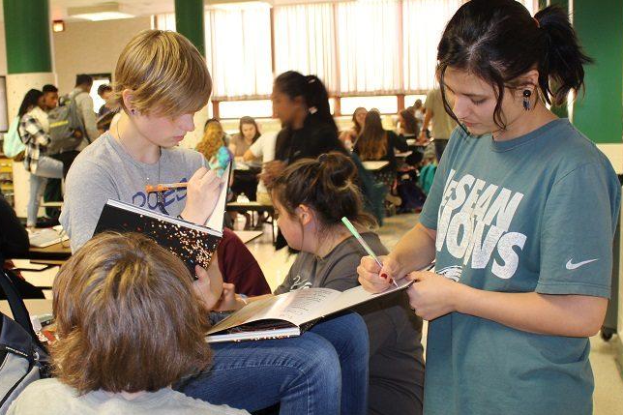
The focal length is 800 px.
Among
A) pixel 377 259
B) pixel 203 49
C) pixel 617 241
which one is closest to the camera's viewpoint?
pixel 377 259

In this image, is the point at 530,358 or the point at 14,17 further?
the point at 14,17

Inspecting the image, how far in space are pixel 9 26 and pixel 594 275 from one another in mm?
8693

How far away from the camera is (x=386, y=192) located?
8828mm

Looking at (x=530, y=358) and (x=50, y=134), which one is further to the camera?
(x=50, y=134)

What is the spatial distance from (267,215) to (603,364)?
5.80 m

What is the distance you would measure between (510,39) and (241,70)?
16.8 metres

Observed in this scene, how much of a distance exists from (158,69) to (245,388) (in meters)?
0.74

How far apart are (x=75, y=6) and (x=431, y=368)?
1572 centimetres

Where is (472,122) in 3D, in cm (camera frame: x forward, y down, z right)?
(145, -15, 29)

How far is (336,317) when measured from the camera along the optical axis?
1862mm

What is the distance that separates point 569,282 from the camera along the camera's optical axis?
134 centimetres

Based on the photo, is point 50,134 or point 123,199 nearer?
point 123,199

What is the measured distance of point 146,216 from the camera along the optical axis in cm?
151

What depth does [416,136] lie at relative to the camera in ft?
42.9

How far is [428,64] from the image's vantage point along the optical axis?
16.8 metres

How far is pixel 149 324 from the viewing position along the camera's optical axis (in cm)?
115

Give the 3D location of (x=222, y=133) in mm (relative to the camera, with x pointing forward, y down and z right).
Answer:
(8823, -814, -981)

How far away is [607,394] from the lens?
367 centimetres

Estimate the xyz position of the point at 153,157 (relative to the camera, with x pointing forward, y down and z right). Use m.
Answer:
(2.01, -0.13, -0.40)

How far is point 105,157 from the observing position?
73.6 inches

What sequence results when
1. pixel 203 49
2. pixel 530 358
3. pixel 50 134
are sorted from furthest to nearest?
pixel 203 49, pixel 50 134, pixel 530 358

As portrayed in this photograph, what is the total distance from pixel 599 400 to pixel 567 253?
8.33ft
